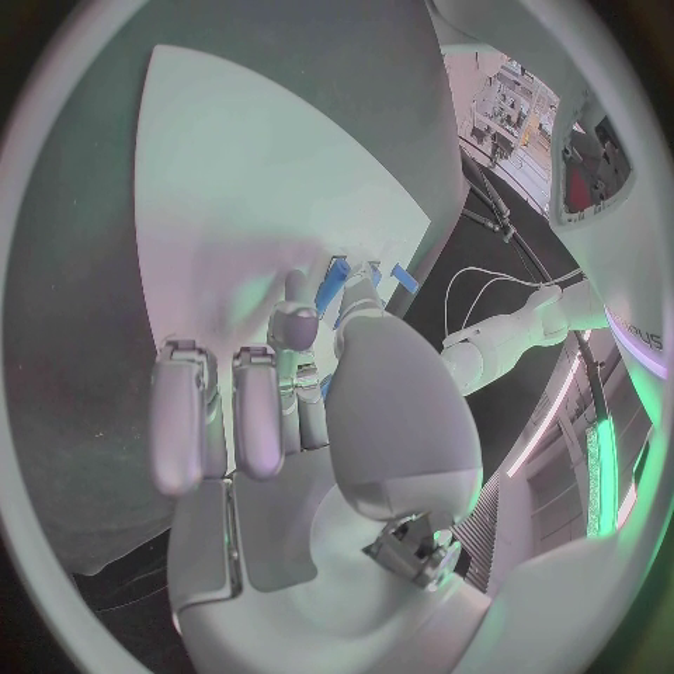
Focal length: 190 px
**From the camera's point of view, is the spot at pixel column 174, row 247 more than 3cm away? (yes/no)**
yes

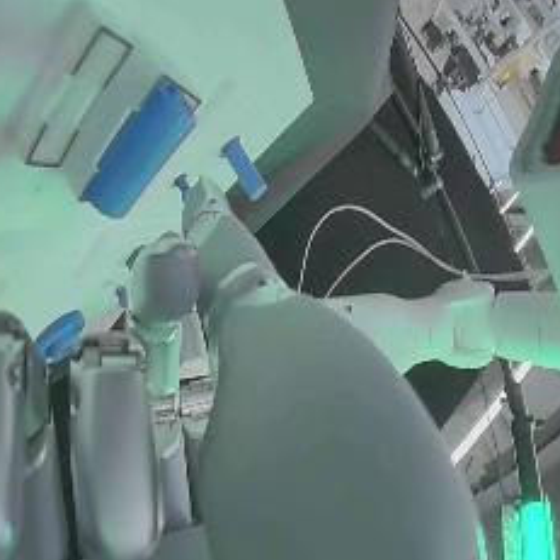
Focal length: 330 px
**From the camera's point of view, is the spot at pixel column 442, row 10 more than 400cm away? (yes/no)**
no

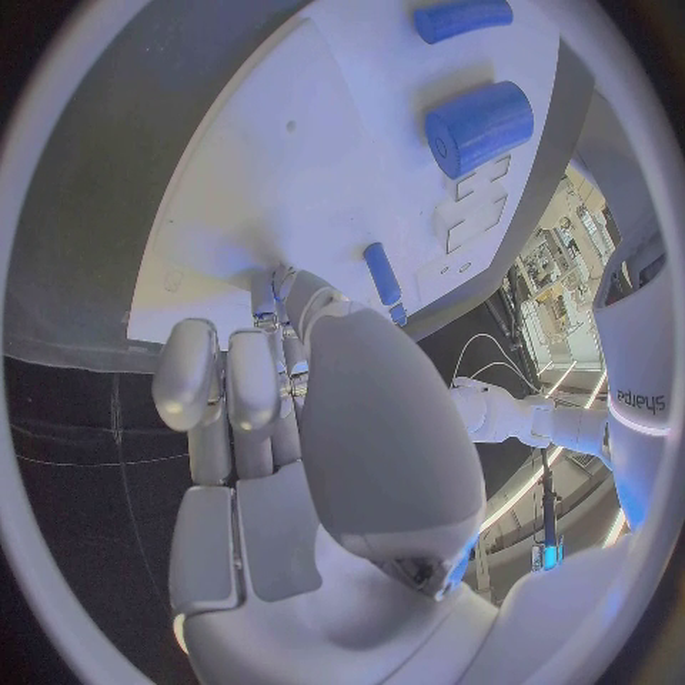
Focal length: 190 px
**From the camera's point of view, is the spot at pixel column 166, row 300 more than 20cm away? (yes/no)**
no

